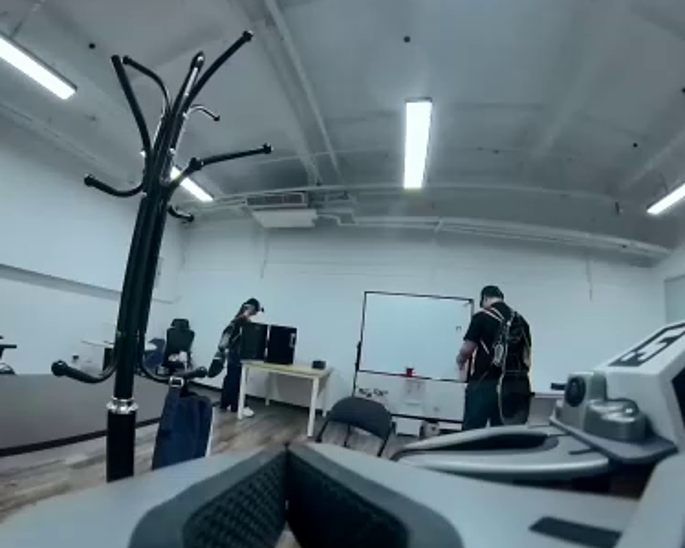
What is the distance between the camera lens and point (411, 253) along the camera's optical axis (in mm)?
4072

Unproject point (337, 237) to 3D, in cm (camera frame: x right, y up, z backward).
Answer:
(-6.3, 56.4, -427.5)

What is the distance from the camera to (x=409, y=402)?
2967 mm

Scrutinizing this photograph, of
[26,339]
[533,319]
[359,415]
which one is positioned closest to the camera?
[359,415]

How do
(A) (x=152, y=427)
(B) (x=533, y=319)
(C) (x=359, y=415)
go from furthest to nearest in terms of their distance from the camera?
(B) (x=533, y=319) > (C) (x=359, y=415) > (A) (x=152, y=427)

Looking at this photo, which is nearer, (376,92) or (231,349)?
(376,92)

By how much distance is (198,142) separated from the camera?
3070 millimetres

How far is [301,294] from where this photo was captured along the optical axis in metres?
4.13

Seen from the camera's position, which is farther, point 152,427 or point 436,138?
point 436,138

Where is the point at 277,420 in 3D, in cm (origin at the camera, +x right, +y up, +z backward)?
(-77.4, -187.7, -315.3)

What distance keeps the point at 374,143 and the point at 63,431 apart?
3.63m

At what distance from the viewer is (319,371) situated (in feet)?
10.84

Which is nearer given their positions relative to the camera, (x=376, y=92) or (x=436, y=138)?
(x=376, y=92)

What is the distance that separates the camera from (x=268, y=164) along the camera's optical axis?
11.656ft

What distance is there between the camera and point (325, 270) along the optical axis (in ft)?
13.69

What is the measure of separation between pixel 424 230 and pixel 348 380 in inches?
95.16

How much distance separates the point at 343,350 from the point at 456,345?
1.59 m

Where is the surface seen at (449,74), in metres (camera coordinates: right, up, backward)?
(1.026, 1.785, -2.251)

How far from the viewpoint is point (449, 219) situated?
361.6 cm

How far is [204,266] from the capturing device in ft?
14.60

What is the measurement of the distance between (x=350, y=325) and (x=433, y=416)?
1.63 m

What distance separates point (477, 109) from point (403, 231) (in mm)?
1939

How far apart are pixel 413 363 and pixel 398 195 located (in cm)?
236.3
